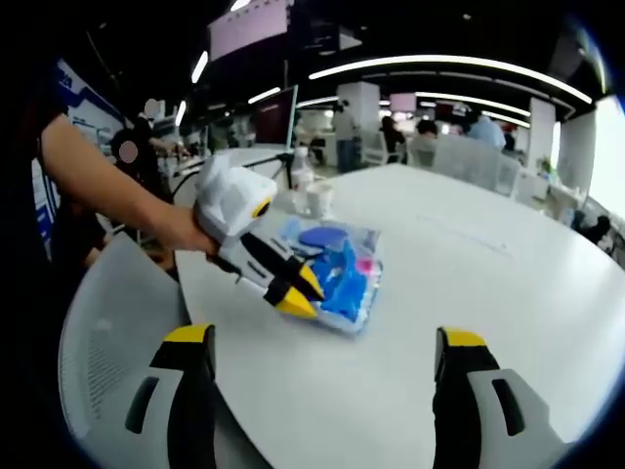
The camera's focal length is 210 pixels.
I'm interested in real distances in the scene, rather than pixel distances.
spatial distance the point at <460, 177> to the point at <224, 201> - 1322 millimeters.
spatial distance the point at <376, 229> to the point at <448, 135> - 1081 millimeters.
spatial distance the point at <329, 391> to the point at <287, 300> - 114 millimeters.
